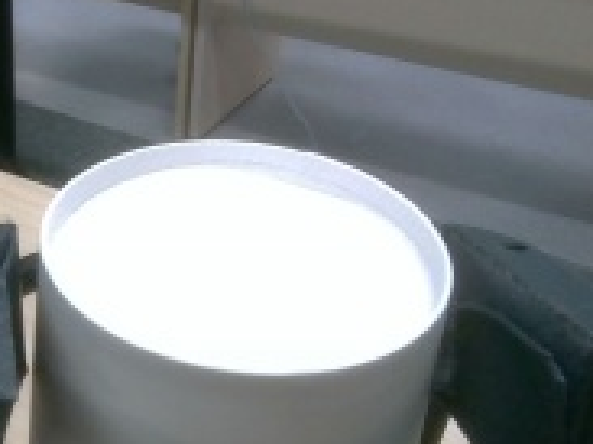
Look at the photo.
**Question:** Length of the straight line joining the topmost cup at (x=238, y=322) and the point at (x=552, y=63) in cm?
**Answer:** 154.4

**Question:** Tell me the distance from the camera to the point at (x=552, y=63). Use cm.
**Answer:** 150.3

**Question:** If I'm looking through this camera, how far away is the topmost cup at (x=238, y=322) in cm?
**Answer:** 7.8

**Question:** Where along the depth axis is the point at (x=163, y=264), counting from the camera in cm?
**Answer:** 8.5

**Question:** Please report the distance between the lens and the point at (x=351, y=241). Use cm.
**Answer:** 9.6

